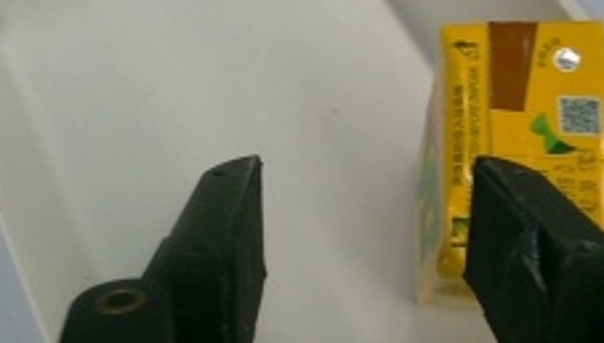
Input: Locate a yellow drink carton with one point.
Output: <525, 113>
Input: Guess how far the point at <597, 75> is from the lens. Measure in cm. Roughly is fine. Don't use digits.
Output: Thirteen centimetres.
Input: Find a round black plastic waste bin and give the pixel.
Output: No round black plastic waste bin in view.
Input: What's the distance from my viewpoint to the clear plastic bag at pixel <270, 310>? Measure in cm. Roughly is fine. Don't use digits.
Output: Not in frame.
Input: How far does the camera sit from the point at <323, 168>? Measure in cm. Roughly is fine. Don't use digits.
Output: Twenty-five centimetres.
